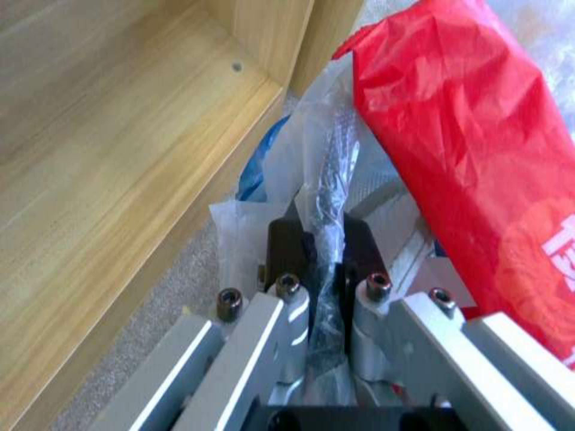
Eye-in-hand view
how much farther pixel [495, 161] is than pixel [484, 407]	0.04 meters
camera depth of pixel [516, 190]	0.09 meters
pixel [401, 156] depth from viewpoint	0.10 meters
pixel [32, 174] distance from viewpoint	0.32 meters
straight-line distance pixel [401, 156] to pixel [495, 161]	0.03 meters
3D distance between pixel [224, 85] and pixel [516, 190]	0.40 meters
